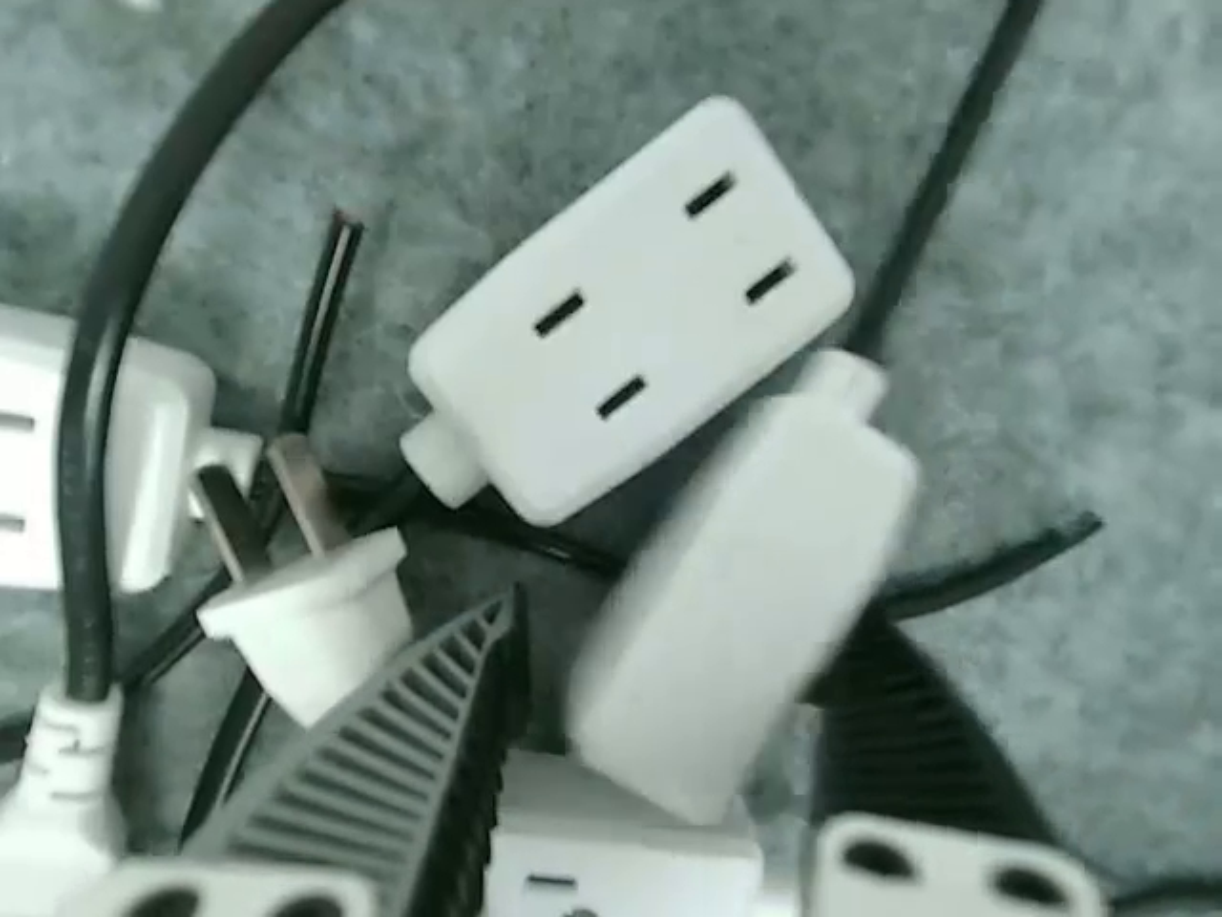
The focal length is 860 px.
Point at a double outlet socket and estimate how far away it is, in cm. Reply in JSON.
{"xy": [631, 316], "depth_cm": 10.0}
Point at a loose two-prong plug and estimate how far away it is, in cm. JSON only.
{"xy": [308, 608], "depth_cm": 10.1}
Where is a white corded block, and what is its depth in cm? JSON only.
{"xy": [749, 583], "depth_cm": 10.1}
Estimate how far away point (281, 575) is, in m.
0.104
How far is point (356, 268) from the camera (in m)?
0.114
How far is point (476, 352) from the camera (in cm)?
10.0
